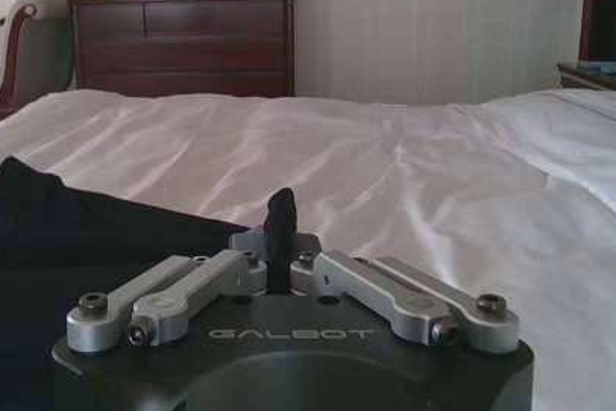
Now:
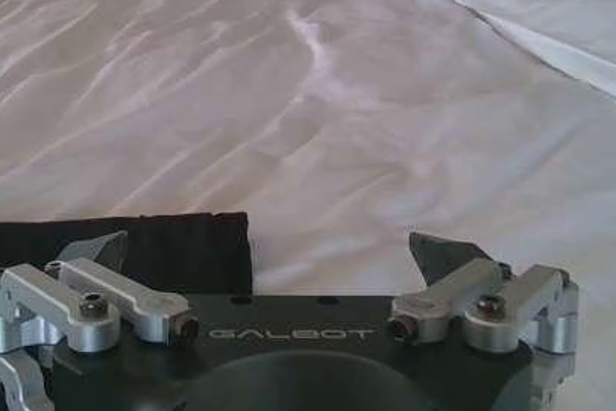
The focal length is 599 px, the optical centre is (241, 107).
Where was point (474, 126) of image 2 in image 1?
out of view
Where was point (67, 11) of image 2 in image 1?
[157, 148]
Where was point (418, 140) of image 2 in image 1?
out of view
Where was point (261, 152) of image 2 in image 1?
out of view
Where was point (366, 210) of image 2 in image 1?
out of view
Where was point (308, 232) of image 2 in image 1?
out of view
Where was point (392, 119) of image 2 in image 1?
out of view
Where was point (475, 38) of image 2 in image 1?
out of view
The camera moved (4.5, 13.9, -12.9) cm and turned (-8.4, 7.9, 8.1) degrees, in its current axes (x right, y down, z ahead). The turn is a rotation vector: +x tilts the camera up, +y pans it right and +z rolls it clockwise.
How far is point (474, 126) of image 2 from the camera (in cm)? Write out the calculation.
Match in image 1: out of view, so can't triangulate
Depth ≈ 48.4 cm
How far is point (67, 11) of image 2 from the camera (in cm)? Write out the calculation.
Match in image 1: (157, 148)
Lens distortion: small
With the camera's turn undone = (157, 148) rotated by (8.4, -7.9, -8.1) degrees = (71, 78)
Parallax in y = 78 − 11 = 67 px
Pixels from centre = 78 − 107 = -29 px
Depth = (focal length × move down − pixels from centre × move ahead) / parallax = (599 × 13.9 − (-29) × (-12.9)) / 67 = (8326.1 − 374.1) / 67 = 7952 / 67 = 118.7 cm
